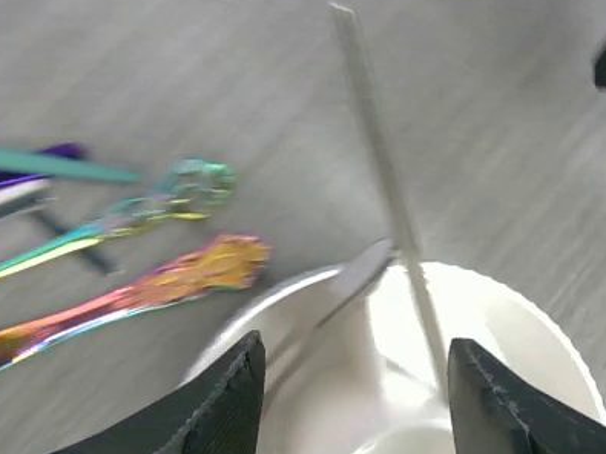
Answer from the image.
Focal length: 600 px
Measure the gap from the fingertips to the iridescent spoon at [229, 263].
About 0.13 m.
